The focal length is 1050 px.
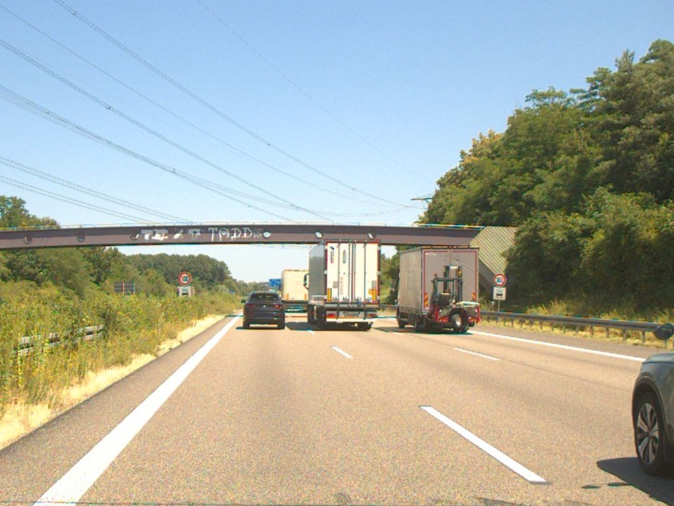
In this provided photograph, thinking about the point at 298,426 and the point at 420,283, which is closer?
the point at 298,426

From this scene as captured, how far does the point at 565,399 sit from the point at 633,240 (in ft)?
116

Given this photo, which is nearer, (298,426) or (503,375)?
(298,426)

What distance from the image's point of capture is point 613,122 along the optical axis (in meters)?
63.7

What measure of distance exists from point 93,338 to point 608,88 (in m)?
64.7

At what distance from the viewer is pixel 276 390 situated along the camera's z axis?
670 inches

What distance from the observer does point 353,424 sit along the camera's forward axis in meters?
12.5

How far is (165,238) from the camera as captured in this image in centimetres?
7893

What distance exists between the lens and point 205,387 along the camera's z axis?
17355 millimetres

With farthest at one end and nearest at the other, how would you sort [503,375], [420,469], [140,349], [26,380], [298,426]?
[140,349]
[503,375]
[26,380]
[298,426]
[420,469]

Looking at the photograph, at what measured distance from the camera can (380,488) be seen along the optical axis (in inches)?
325

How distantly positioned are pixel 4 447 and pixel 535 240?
62.7 metres

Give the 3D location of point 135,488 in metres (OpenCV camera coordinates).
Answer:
(-1.58, 1.76, 8.10)

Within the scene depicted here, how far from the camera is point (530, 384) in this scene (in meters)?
18.7

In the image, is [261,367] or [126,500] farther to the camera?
[261,367]

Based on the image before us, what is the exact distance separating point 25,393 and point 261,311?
33.5 m

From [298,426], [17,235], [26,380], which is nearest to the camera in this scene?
[298,426]

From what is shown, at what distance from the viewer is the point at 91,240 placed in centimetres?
7850

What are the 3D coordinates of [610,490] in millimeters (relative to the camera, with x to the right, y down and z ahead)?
(2163, 1796, 8369)

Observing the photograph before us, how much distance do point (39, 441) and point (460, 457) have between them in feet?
14.1

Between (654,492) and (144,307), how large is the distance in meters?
27.0

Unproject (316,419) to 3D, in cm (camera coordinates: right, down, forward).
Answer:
(-26, 197, 1291)

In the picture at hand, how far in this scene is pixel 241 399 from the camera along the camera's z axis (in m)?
15.5
